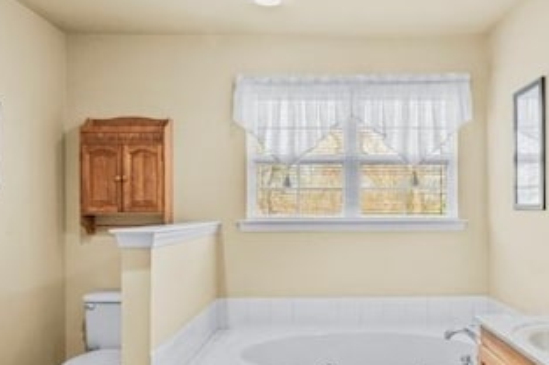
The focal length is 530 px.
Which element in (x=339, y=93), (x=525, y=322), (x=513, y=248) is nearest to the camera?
(x=525, y=322)

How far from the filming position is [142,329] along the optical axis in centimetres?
228

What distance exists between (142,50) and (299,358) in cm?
226

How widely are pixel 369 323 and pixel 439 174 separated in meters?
1.11

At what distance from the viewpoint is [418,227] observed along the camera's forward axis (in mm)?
3429

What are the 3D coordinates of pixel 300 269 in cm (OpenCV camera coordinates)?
(19, 58, 350)

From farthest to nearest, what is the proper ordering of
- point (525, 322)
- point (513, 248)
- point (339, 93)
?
1. point (339, 93)
2. point (513, 248)
3. point (525, 322)

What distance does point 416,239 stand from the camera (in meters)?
3.44

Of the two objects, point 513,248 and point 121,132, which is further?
point 121,132

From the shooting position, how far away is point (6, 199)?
3.12 meters

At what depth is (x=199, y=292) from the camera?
303 centimetres

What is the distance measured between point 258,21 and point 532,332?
2407mm

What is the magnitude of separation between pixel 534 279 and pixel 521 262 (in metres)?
0.19

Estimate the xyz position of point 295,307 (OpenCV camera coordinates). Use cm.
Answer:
(15, 84, 347)

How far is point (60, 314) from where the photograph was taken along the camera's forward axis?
11.8 feet

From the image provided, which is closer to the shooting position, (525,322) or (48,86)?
(525,322)

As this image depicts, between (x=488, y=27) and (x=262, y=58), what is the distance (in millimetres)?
1479

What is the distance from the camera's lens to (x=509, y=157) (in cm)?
304

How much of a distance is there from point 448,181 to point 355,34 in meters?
1.16

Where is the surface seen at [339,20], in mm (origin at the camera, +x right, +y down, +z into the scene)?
(412, -988, 3272)

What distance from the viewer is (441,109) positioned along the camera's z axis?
3.43 metres

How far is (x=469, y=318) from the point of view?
335cm

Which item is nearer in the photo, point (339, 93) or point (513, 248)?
point (513, 248)
